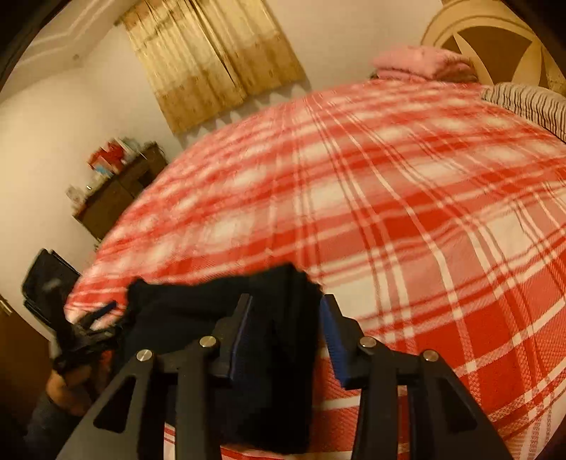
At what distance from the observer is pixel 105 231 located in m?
1.530

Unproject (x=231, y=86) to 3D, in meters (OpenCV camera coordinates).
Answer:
(-0.493, -1.465, 1.594)

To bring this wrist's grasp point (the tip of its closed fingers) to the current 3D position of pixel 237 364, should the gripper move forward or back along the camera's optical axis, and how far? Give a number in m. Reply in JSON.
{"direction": "back", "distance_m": 0.059}

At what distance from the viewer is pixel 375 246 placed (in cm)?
18.5

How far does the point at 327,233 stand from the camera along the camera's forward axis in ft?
0.731

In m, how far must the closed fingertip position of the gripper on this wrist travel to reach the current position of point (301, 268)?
0.080

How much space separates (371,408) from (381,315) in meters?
0.106

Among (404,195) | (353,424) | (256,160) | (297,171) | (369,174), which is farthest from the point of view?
(256,160)

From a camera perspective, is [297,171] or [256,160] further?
[256,160]

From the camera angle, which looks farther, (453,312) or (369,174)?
(369,174)

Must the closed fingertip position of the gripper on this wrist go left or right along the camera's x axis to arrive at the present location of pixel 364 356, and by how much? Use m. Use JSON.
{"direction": "right", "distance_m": 0.029}

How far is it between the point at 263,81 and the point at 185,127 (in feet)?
3.137

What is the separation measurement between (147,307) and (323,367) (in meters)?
0.194

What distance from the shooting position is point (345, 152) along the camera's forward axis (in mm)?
339

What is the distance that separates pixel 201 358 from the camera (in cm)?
6.6

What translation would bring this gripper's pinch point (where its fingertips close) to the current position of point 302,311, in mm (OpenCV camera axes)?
(11, 10, 16)

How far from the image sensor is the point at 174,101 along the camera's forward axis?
1689mm

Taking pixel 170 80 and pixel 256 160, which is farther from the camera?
pixel 170 80

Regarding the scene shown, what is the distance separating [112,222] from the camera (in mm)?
1457

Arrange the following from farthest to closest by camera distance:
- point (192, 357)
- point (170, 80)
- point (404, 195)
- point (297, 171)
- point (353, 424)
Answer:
point (170, 80), point (297, 171), point (404, 195), point (353, 424), point (192, 357)

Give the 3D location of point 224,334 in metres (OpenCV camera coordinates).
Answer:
(-0.025, 0.038, 0.084)

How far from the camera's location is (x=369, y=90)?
0.707 metres

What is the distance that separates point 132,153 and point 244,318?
268.8 centimetres

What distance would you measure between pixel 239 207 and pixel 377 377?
0.319m

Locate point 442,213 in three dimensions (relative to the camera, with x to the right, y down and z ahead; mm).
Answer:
(154, -30, 170)

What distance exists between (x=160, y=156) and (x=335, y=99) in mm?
2162

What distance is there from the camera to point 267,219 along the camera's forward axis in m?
0.286
